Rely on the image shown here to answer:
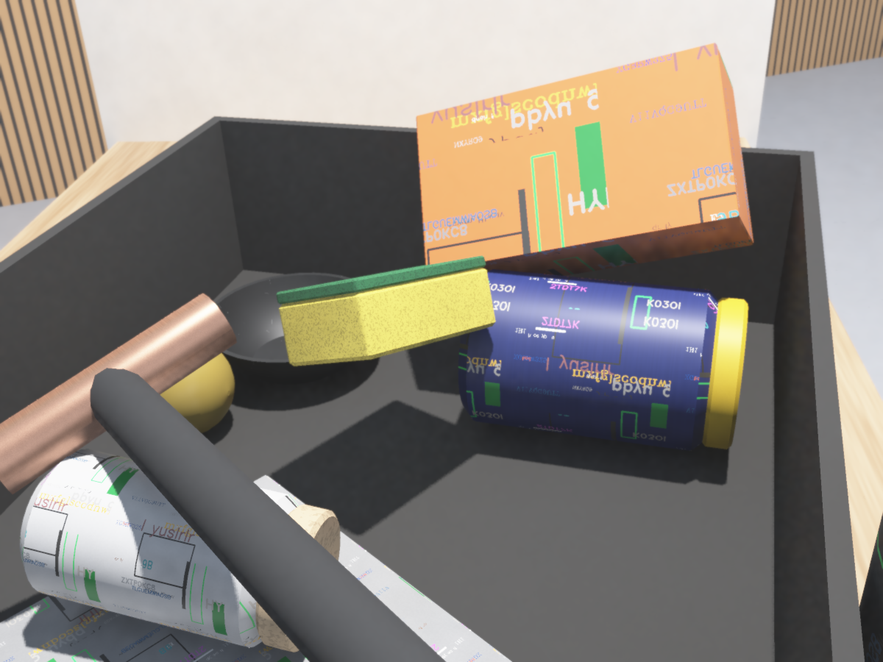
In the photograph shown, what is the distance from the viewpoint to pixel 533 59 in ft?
3.074

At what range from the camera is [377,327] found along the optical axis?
439 mm

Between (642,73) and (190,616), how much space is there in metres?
0.346

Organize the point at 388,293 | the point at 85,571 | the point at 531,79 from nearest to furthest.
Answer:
the point at 85,571, the point at 388,293, the point at 531,79

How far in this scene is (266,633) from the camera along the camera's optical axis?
375 millimetres

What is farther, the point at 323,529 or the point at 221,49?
the point at 221,49

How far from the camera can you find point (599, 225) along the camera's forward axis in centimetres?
51.2

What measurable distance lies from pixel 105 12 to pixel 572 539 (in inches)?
28.97

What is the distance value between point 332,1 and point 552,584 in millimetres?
656

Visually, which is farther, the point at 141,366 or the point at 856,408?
the point at 856,408

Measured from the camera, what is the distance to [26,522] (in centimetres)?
38.9

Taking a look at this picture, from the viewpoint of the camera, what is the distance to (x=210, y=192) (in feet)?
2.242

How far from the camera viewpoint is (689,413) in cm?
48.9

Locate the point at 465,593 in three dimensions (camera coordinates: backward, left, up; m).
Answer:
(-0.450, -0.011, -0.120)

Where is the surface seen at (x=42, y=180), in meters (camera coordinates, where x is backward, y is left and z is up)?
(-2.561, 1.041, 0.392)

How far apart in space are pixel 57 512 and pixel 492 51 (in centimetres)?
67.6

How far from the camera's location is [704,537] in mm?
476
